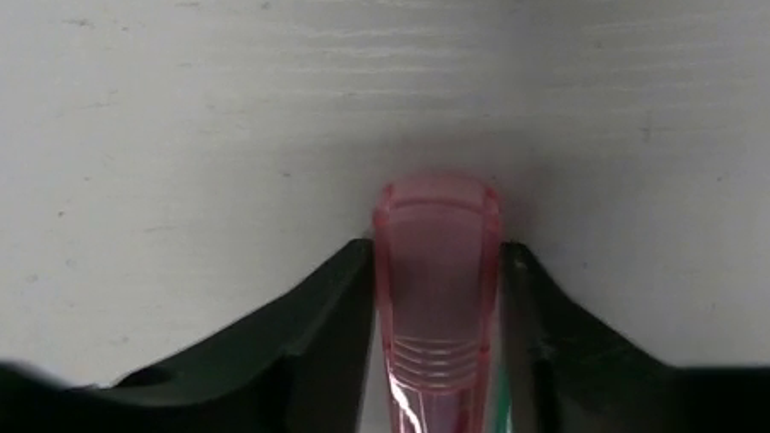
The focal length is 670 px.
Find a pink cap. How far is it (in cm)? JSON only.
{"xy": [434, 220], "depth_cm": 13.4}
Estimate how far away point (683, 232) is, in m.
0.146
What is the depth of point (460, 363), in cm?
14.9
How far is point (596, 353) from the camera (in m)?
0.083
